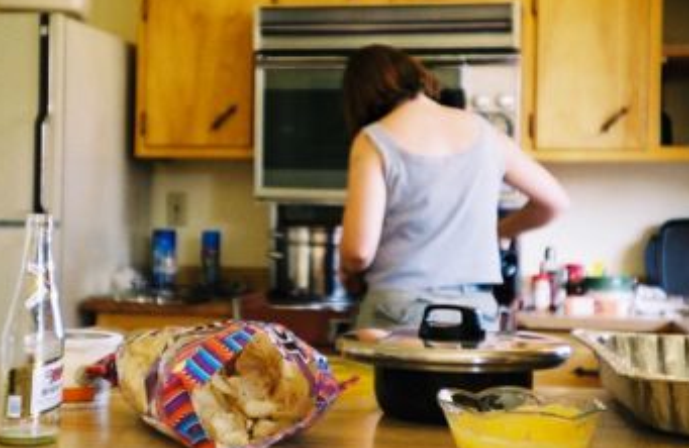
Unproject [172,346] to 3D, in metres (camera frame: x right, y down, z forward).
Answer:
(-0.19, 0.14, 1.28)

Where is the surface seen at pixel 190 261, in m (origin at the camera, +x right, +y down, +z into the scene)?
(-0.53, 0.13, 4.00)

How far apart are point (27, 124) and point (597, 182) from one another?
1.78 metres

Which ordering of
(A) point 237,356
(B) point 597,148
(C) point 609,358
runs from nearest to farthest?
(A) point 237,356
(C) point 609,358
(B) point 597,148

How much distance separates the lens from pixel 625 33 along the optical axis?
337 cm

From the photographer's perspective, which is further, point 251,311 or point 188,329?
point 251,311

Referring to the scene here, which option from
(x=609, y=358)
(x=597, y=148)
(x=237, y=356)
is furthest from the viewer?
(x=597, y=148)

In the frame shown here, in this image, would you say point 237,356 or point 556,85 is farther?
point 556,85

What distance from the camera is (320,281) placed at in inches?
138

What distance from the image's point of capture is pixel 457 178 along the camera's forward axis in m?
2.33

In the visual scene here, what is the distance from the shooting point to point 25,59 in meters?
3.24

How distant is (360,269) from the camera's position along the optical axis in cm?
234

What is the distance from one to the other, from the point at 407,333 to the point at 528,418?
351 millimetres

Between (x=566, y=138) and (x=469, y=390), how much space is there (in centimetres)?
214

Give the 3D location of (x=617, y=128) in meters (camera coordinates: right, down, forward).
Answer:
(0.80, -0.28, 3.39)

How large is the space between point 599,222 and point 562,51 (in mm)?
618

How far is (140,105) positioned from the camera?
12.0 ft

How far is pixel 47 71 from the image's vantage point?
3.23 meters

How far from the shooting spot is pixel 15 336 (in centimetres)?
127

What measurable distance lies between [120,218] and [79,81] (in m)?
0.55

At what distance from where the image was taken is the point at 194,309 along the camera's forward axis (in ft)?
11.2

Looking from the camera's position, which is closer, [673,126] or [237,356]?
[237,356]

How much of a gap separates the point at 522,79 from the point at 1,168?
60.5 inches
